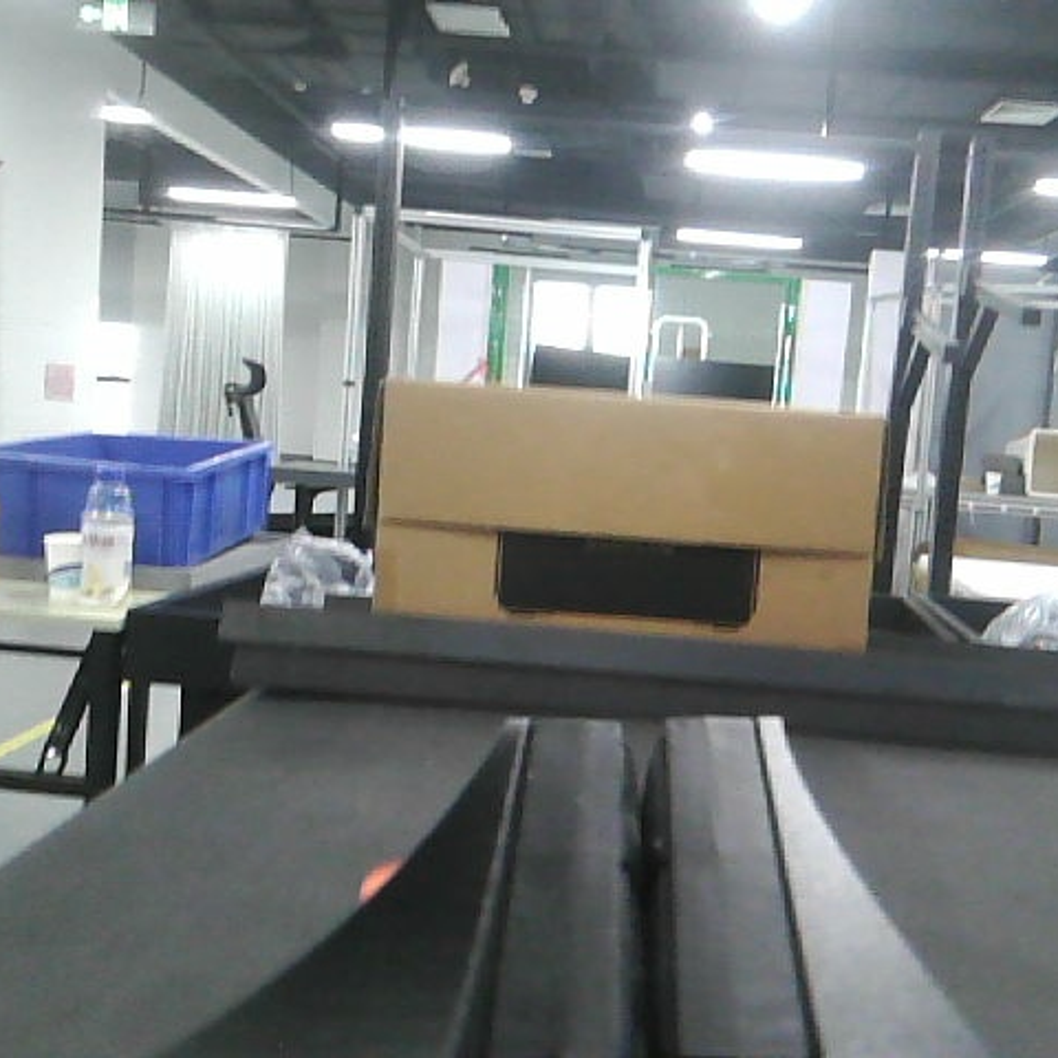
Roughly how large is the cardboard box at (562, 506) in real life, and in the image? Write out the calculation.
Physical size ≈ 46.0 cm
Opposite edges: (379, 491), (873, 533)
Size in pixels = √((873 − 379)² + (533 − 491)²) = 496 px
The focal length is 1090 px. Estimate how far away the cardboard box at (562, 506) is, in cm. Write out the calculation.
Distance from the camera = focal length × physical size / size in pixels = 1090 × 46.0 / 496 = 101.1 cm
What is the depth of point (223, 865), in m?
0.65
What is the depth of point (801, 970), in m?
0.08
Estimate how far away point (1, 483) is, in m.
1.61
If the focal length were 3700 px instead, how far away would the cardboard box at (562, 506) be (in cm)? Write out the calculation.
Distance from the camera = focal length × physical size / size in pixels = 3700 × 46.0 / 496 = 343.1 cm
